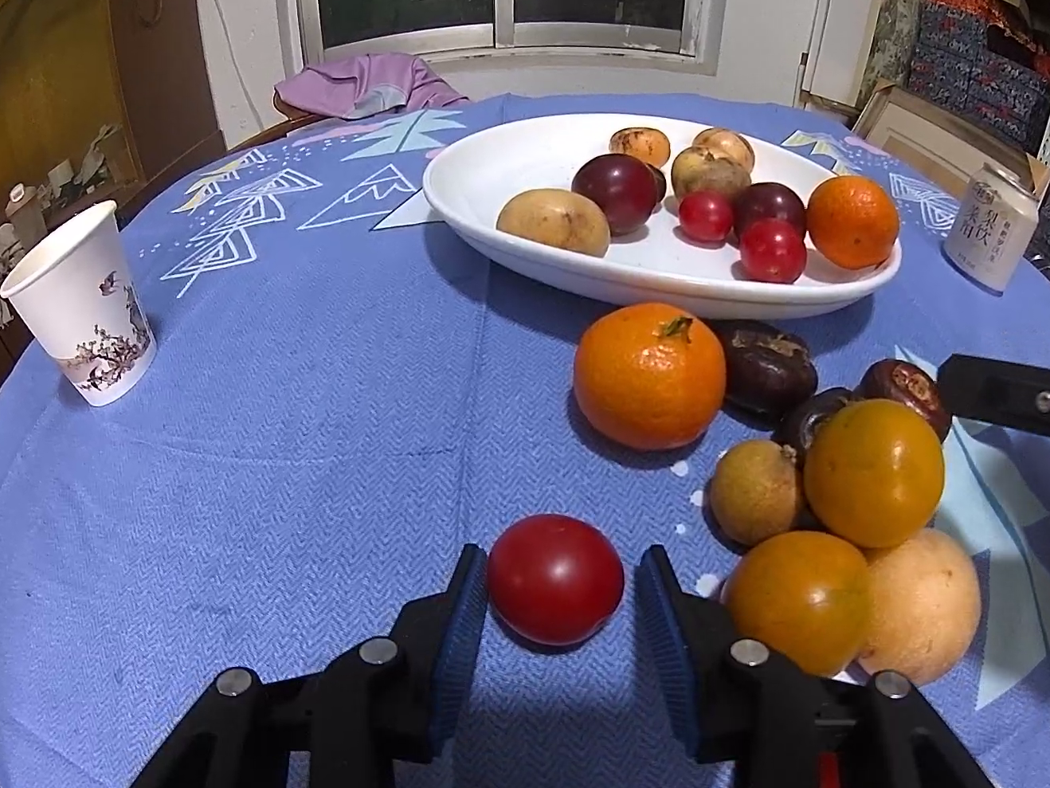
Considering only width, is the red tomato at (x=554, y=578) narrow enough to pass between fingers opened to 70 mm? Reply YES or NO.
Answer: YES
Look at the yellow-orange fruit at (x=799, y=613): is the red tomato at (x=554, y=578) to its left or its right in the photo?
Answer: left
